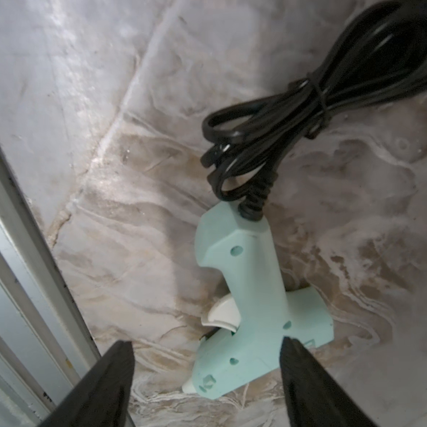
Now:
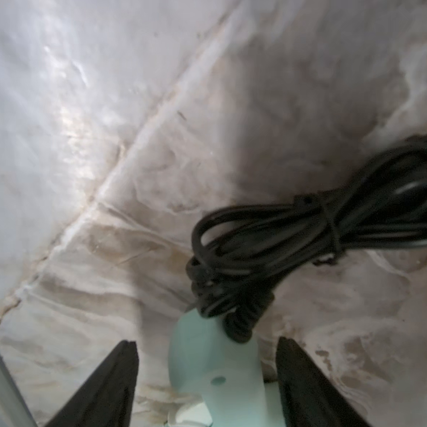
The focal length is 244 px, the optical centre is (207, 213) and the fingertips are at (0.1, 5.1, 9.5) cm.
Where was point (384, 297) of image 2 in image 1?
[391, 193]
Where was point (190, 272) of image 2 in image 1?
[204, 160]
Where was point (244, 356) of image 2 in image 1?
[256, 229]
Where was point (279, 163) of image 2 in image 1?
[271, 56]
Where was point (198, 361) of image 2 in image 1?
[218, 237]
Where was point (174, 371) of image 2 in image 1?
[200, 253]
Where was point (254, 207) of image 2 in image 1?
[253, 101]
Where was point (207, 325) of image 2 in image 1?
[223, 211]
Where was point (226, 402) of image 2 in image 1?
[246, 276]
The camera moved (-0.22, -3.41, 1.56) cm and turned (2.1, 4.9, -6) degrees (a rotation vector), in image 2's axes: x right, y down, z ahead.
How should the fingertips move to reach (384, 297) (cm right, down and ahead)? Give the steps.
Same point in image 1: (391, 193)
Lens distortion: small, but non-square pixels can throw off triangulation
Depth by eye ≈ 12.0 cm
Right of the camera ≈ 8.7 cm
Down from the camera ≈ 3.9 cm
From the fingertips = (right, down, depth) − fingertips = (8.7, 3.9, 12.0) − (0.1, 5.1, 9.5) = (8.6, -1.2, 2.5) cm
Is that point where the fingertips would close? no
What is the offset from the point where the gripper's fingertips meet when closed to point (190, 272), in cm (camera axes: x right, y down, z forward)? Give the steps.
Same point in image 1: (204, 160)
Lens distortion: small
With the camera's turn undone = (204, 160) rotated by (-2.1, -4.9, 6) degrees = (188, 168)
Disparity in y = 168 − 272 = -104 px
Pixels from centre = 168 − 213 = -45 px
Depth = (focal length × move down − pixels from centre × move ahead) / disparity = (244 × (-3.41) − (-45) × 1.56) / (-104) = (-832.04 − (-70.2)) / (-104) = -761.84 / (-104) = 7.3 cm
Right of the camera = (x − centre x) × depth / focal length = (190 − 207) × 7.3 / 244 = -0.5 cm
Down from the camera = (y − centre y) × depth / focal length = (272 − 213) × 7.3 / 244 = 1.8 cm
From the fingertips = (right, down, depth) − fingertips = (-0.5, 1.8, 7.3) − (0.1, 5.1, 9.5) = (-0.6, -3.3, -2.2) cm
Is that point where the fingertips would close? no
